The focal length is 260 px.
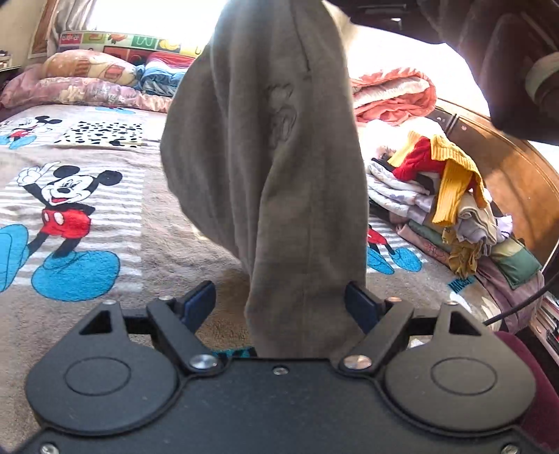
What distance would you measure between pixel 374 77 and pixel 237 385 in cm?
116.2

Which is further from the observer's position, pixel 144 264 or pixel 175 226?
pixel 175 226

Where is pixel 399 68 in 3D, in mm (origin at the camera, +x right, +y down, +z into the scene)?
(512, -678, 891)

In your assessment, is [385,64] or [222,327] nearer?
[222,327]

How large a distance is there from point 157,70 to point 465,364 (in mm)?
1437

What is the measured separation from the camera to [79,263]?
0.23m

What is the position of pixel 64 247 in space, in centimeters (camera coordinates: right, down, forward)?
(-27.0, 2.8, 23.9)

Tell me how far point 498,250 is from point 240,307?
0.81 metres

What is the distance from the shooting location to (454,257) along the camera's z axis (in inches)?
22.47

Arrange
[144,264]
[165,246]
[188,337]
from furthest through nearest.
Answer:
[165,246] → [144,264] → [188,337]

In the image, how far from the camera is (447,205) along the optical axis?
537mm

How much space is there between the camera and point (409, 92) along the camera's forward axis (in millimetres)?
921

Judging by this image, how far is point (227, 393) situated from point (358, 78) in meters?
1.15

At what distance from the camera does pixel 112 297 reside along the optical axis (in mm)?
224

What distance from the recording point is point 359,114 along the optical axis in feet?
3.27

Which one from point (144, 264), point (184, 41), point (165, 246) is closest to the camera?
point (144, 264)

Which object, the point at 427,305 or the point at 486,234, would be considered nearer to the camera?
the point at 427,305

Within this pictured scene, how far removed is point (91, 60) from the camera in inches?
33.70

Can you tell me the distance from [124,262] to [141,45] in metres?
1.63

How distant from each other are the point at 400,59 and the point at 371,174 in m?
1.22

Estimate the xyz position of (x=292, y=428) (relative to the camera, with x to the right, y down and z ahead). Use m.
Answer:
(0.002, 0.040, 0.039)

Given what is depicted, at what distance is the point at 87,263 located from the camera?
0.794 feet

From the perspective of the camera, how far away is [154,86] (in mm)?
1027
